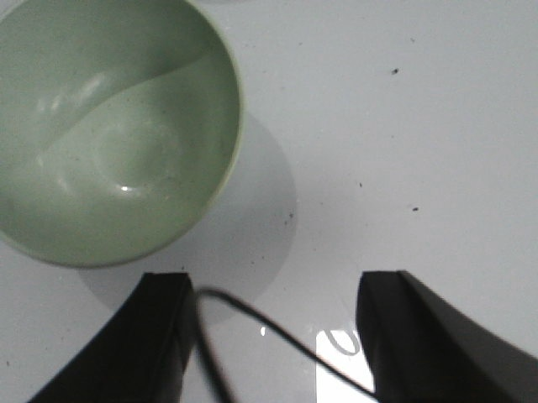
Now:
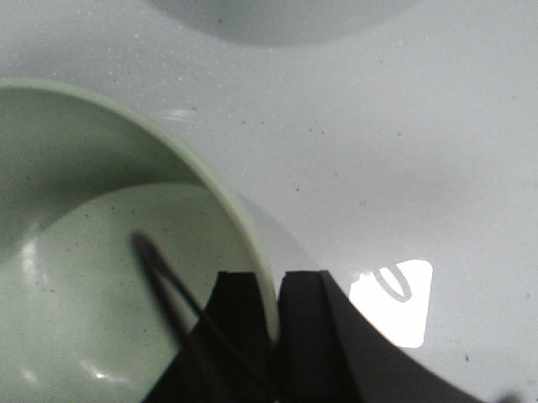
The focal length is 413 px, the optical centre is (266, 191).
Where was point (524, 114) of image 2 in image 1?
[372, 34]
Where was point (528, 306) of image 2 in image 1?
[396, 151]
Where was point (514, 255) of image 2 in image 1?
[382, 119]
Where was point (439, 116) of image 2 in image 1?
[323, 39]
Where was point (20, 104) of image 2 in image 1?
[68, 15]
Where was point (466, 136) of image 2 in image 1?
[341, 49]
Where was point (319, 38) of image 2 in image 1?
[247, 0]
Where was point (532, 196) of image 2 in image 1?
[386, 81]
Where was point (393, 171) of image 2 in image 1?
[300, 74]
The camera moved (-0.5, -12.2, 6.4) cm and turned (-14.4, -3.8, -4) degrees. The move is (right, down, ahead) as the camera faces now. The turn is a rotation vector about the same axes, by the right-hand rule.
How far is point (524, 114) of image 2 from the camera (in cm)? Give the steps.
Match in image 1: (372, 34)
Lens distortion: small
Corrected for the turn = (372, 34) rotated by (14.4, 3.8, 4) degrees = (436, -95)
Parallax in y = -95 - 114 = -209 px
Pixels from centre = -95 - 191 = -286 px
Depth = (focal length · move down - pixels from centre · move ahead) / parallax = (413 · (-12.2) - (-286) · 6.4) / (-209) = (-5038.6 - (-1830.4)) / (-209) = -3208.2 / (-209) = 15.4 cm
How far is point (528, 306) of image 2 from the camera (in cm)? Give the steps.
Match in image 1: (396, 151)
Lens distortion: small
Corrected for the turn = (396, 151) rotated by (14.4, 3.8, 4) degrees = (442, 50)
Parallax in y = 50 - 306 = -256 px
Pixels from centre = 50 - 191 = -141 px
Depth = (focal length · move down - pixels from centre · move ahead) / parallax = (413 · (-12.2) - (-141) · 6.4) / (-256) = (-5038.6 - (-902.4)) / (-256) = -4136.2 / (-256) = 16.2 cm
